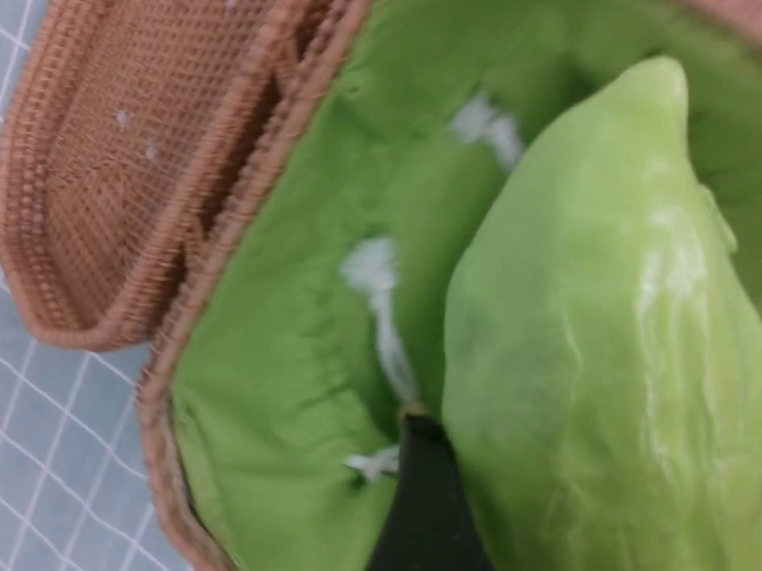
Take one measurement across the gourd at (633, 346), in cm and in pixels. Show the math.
Real span ≈ 4.2 cm
Edges: (442, 407), (754, 308)
Apparent span = √((754 - 442)² + (407 - 308)²) = 327 px
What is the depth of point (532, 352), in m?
0.091
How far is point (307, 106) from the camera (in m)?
0.229
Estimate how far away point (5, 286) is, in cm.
46.4
